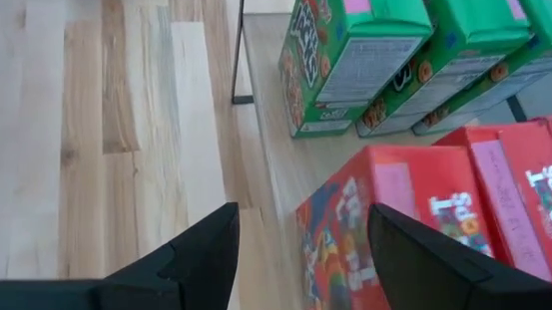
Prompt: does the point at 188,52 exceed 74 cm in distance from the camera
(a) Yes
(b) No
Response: (b) No

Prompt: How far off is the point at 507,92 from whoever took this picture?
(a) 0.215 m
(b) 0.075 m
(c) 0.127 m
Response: (a) 0.215 m

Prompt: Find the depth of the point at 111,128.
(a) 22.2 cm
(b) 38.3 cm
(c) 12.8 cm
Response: (b) 38.3 cm

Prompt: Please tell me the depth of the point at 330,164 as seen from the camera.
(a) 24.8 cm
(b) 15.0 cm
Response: (a) 24.8 cm

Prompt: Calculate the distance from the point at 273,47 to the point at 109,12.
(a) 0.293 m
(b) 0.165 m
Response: (a) 0.293 m

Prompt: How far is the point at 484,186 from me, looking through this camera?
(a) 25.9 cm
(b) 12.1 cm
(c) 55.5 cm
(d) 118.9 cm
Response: (b) 12.1 cm

